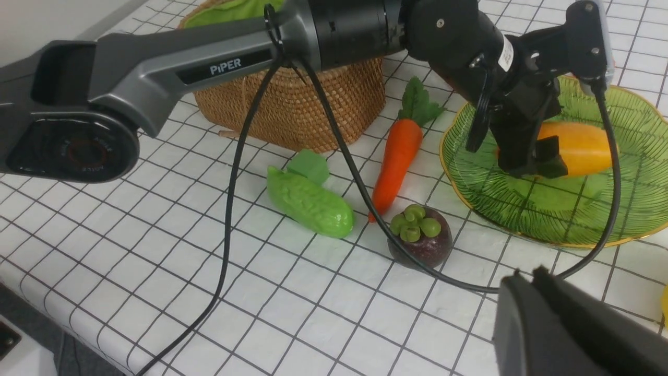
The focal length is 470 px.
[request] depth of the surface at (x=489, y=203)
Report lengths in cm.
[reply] 52.8 cm
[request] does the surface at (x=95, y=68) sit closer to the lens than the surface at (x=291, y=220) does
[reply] yes
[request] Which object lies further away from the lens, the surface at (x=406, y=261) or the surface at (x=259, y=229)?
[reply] the surface at (x=259, y=229)
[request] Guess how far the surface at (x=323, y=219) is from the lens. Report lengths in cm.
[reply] 50.7 cm
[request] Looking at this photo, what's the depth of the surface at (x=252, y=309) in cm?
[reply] 49.2 cm
